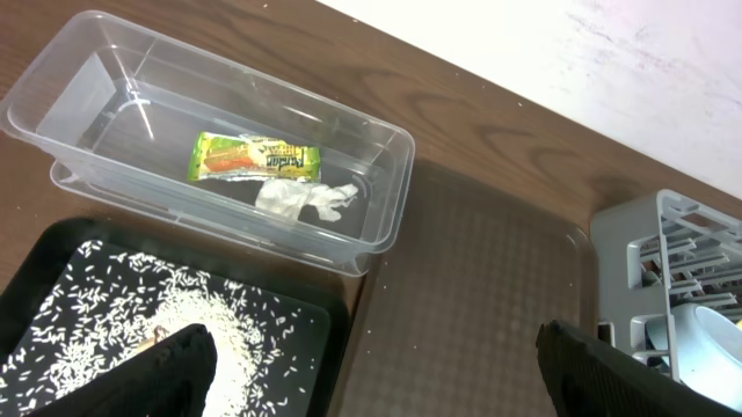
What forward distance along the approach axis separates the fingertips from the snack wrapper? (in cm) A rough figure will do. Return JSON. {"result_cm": 31}
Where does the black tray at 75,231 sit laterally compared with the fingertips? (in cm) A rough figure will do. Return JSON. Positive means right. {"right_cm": -28}
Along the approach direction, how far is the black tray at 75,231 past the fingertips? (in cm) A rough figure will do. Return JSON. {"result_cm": 23}
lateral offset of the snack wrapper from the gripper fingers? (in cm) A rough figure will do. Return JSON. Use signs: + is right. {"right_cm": -15}
